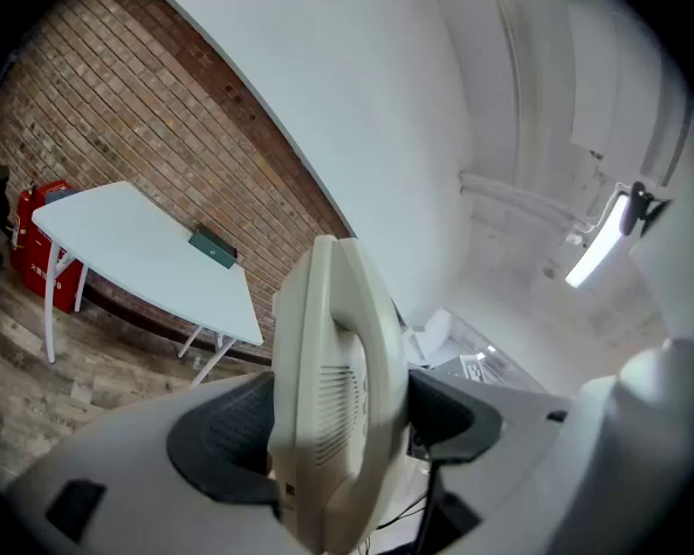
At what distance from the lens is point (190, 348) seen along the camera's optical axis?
969mm

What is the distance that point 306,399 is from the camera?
0.065 meters

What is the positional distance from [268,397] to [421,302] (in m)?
2.937

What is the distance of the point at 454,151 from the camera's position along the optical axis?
1.338 metres

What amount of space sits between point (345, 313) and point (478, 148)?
2.375 metres

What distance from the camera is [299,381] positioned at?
0.228ft

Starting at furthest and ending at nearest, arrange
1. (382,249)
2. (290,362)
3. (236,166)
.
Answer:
(382,249) > (236,166) > (290,362)

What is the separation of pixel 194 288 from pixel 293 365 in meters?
0.660

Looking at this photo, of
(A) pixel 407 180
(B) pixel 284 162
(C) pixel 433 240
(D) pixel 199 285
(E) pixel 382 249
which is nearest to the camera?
(D) pixel 199 285

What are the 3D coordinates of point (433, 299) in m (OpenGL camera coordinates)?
(1.547, -0.377, -2.967)

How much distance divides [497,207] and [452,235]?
702 mm

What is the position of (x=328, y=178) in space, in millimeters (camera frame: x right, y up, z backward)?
(-100, 544, -901)

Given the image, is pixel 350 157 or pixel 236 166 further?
pixel 350 157

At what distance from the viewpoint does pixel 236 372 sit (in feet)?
3.969

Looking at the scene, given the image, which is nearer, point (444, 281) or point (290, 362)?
point (290, 362)

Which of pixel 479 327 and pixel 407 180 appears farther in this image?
pixel 479 327

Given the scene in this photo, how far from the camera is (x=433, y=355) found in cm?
397.2

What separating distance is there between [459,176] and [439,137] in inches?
23.35

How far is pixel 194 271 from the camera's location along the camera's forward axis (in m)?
0.566

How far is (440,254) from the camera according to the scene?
7.217 ft

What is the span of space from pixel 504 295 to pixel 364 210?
295.2 centimetres

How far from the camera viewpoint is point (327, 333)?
0.258ft

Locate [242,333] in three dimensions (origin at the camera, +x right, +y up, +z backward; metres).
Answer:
(-0.371, -0.196, -0.556)
